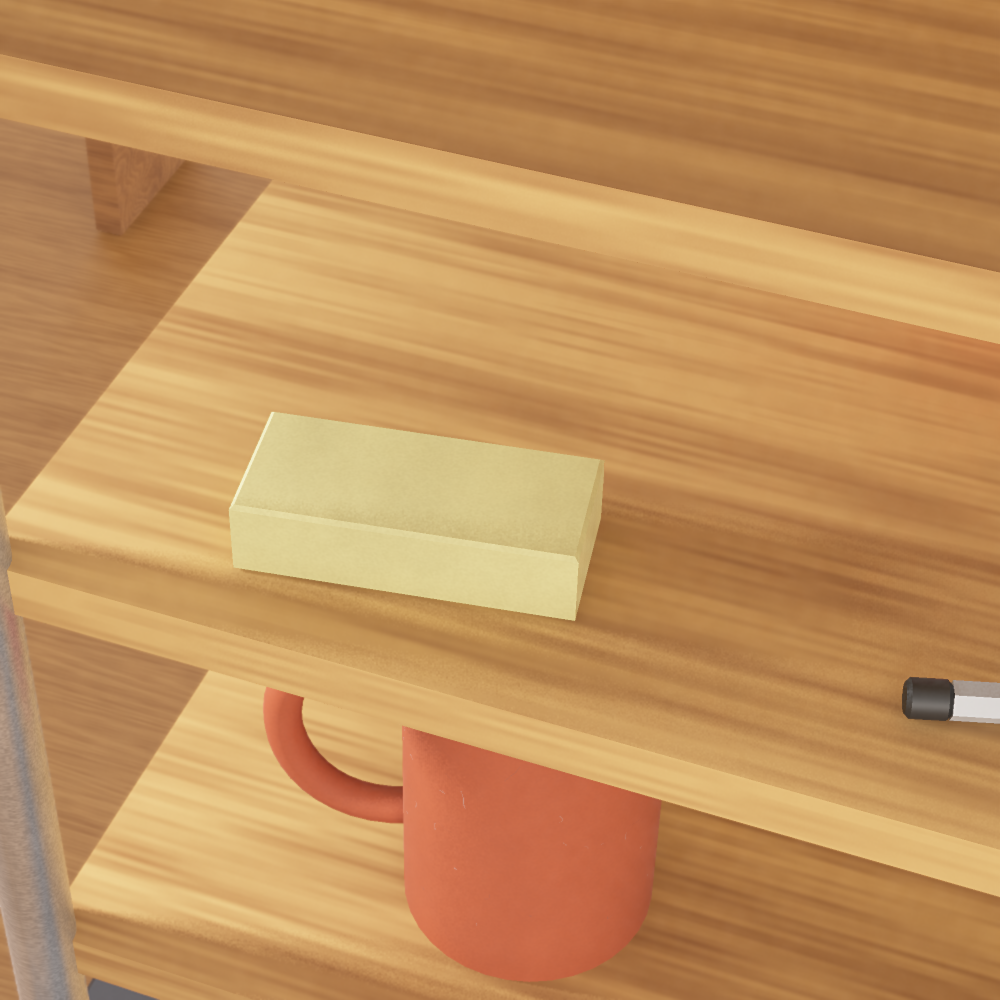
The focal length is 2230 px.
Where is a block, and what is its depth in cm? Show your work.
Position in the image: (418, 515)
Opposite edges: (239, 485), (594, 541)
Apparent size = √((594 - 239)² + (541 - 485)²) = 359 px
Actual size ≈ 7.7 cm
Depth = focal length · actual size / apparent size = 2230 · 7.7 / 359 = 47.8 cm
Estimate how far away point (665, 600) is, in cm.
48.2
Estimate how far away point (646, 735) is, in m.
0.452
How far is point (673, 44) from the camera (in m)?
0.399
